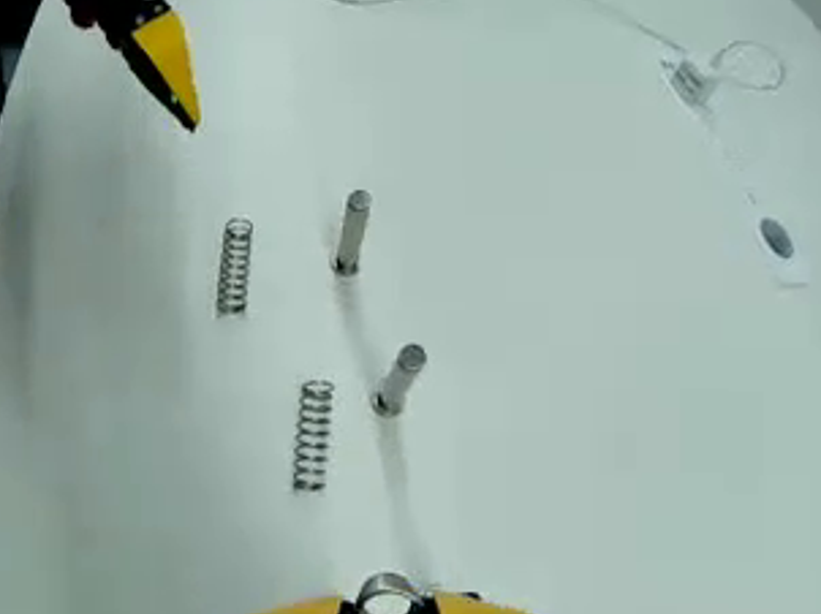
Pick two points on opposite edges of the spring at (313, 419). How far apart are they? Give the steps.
True size ≈ 5.4 cm
Edges: (307, 491), (317, 380)
Size in pixels = √((317 − 307)² + (491 − 380)²) = 111 px
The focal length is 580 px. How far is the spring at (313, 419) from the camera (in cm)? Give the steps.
Depth = focal length × true size ÷ size in pixels = 580 × 5.4 ÷ 111 = 28.2 cm
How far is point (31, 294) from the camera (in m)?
0.274
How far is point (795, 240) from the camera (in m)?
0.413
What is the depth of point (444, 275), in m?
0.324
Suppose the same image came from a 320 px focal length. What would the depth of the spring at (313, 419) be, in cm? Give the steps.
Depth = focal length × true size ÷ size in pixels = 320 × 5.4 ÷ 111 = 15.6 cm
